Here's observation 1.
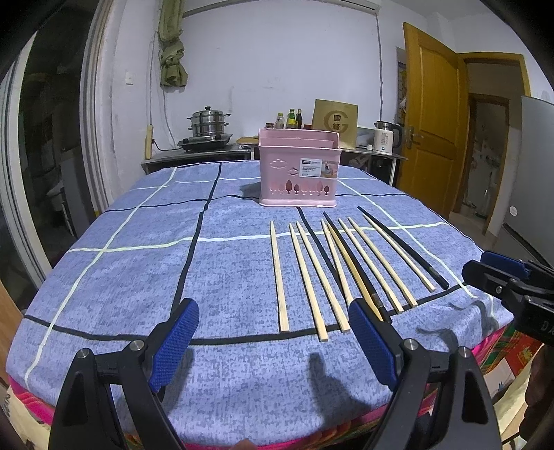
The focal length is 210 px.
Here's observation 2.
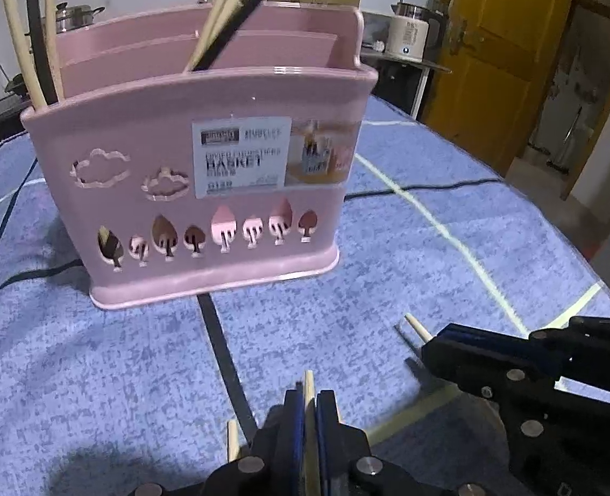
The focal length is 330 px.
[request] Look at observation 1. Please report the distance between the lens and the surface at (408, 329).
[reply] roughly 153 millimetres
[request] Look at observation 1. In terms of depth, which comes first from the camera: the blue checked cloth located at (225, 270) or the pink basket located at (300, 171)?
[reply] the blue checked cloth
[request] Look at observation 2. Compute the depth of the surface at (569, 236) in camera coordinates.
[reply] roughly 1792 millimetres
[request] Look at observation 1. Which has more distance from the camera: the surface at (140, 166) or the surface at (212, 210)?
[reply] the surface at (140, 166)
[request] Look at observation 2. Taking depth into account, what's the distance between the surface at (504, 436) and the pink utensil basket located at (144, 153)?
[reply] roughly 200 millimetres
